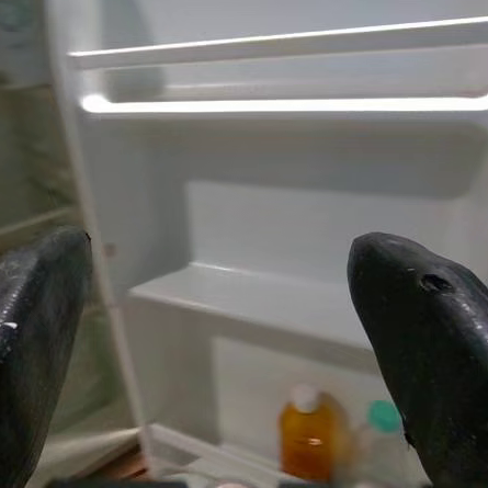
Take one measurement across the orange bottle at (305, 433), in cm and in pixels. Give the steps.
Real size ≈ 6.4 cm
Edge pixels: (281, 433), (337, 433)
Size in pixels = 337 − 281 = 56 px
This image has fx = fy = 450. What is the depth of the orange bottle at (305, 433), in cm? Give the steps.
Depth = focal length × real size ÷ size in pixels = 450 × 6.4 ÷ 56 = 51.4 cm
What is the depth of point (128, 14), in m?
0.434
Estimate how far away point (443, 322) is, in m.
0.068
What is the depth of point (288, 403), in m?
0.542
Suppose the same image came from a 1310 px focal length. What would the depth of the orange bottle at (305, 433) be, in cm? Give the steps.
Depth = focal length × real size ÷ size in pixels = 1310 × 6.4 ÷ 56 = 149.7 cm
